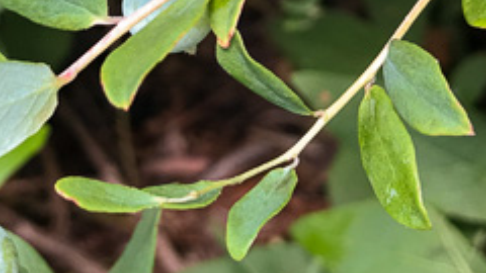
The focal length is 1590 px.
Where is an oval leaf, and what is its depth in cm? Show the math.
Position in the image: (389, 160)
Edge pixels: (369, 89), (414, 229)
Apparent size = sqrt((414 - 369)^2 + (229 - 89)^2) = 147 px
True size ≈ 1.4 cm
Distance from the camera = focal length * true size / apparent size = 1590 * 1.4 / 147 = 15.1 cm
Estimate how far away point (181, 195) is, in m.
0.15
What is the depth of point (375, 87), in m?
0.16
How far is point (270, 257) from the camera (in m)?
0.26
